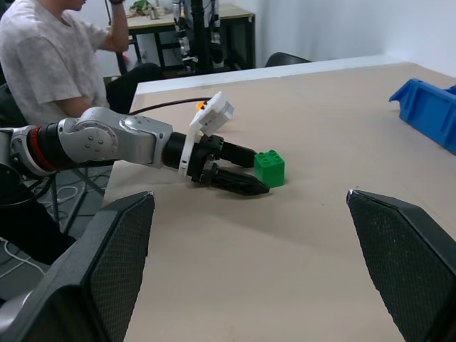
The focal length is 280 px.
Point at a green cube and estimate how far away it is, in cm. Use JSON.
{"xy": [269, 165], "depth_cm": 35.7}
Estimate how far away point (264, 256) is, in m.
0.276
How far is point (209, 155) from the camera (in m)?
0.359
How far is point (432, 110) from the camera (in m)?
0.440
